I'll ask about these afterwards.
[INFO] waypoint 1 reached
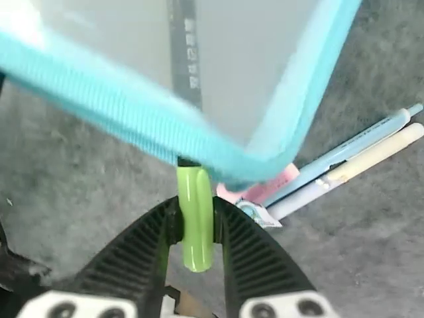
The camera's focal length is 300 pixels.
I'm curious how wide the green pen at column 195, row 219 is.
12 millimetres
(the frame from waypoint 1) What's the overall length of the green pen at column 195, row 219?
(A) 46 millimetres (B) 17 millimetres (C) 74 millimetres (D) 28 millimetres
(A) 46 millimetres
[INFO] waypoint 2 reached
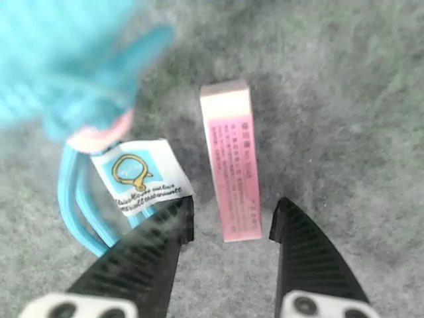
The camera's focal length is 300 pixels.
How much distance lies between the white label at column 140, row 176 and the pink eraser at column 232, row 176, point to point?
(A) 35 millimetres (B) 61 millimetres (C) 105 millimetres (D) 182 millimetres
(A) 35 millimetres
